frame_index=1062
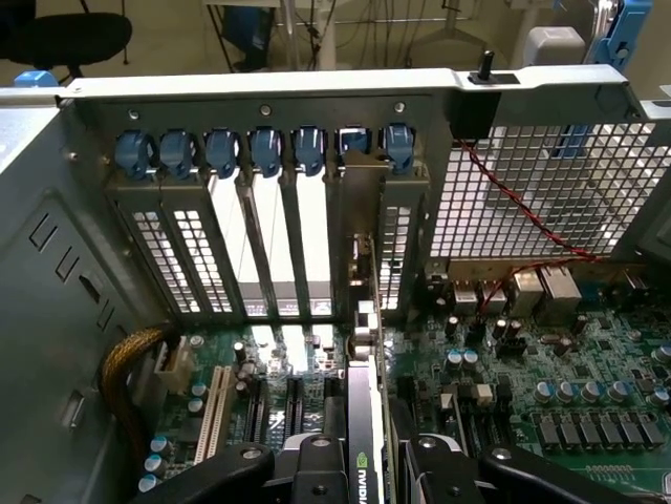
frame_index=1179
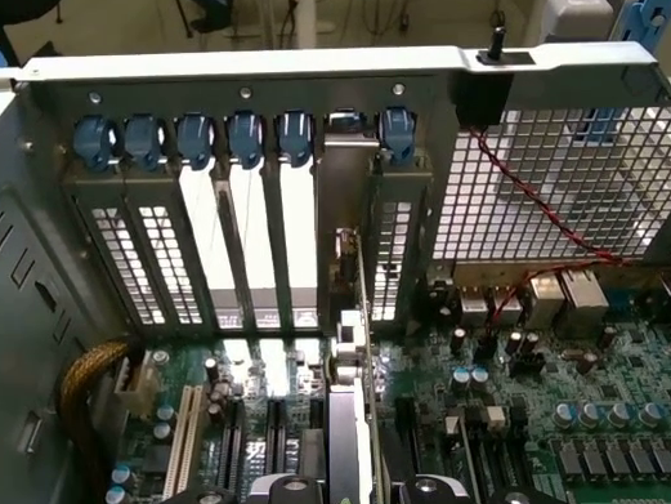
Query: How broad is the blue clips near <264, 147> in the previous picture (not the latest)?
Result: 1.3 centimetres
